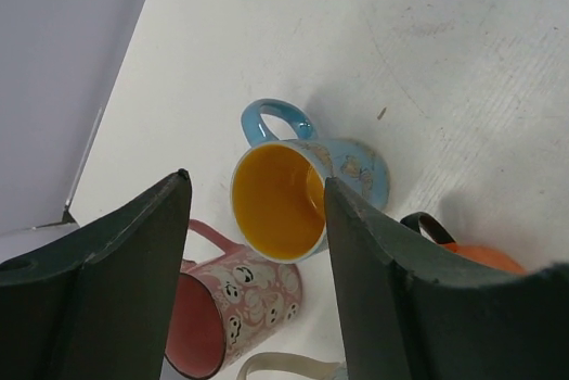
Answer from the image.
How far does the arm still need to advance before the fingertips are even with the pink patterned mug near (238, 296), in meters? About 0.036 meters.
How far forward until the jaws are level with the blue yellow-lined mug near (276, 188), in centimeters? I'd say 11.0 centimeters.
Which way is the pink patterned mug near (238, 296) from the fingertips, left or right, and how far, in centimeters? For the pink patterned mug near (238, 296): 2.0 centimeters left.
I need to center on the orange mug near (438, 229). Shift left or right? Confirmed: right.
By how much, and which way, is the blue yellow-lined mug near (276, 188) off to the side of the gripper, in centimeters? Probably 1.0 centimeters right.
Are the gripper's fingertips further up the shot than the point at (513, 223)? Yes.
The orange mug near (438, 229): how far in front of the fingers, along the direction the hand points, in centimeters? 6.4 centimeters from the fingertips.
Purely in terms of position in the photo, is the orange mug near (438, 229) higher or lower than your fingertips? In the photo, the orange mug near (438, 229) appears lower than the fingertips.
